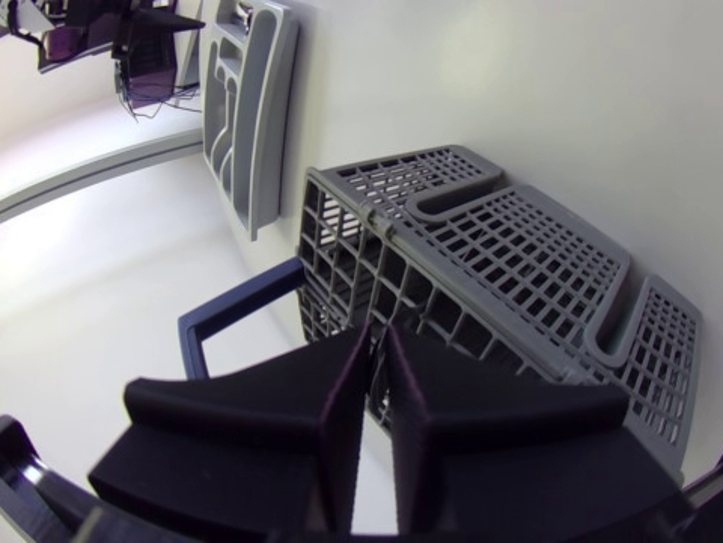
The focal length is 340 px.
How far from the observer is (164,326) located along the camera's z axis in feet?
2.40

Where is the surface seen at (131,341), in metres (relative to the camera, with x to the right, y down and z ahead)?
(-0.554, 0.178, 0.679)

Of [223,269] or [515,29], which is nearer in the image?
[515,29]

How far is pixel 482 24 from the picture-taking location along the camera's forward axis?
0.17 metres

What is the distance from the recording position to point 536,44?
14.9cm

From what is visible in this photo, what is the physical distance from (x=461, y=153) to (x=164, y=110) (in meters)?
1.52

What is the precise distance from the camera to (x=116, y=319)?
0.70 metres

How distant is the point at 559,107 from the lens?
6.20 inches

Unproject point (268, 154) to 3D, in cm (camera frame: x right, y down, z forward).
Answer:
(-12.9, -15.8, 43.8)

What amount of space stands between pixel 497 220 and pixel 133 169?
3.152 feet

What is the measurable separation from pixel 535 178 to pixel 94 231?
117.8 centimetres

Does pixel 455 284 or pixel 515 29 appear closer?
pixel 455 284

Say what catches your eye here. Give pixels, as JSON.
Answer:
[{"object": "basket", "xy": [515, 258]}]

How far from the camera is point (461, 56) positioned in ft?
0.64

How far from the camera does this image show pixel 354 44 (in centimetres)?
26.8

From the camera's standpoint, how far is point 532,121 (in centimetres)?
17.6

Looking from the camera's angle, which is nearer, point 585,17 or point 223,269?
point 585,17

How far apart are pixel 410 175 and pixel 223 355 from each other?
2.252ft
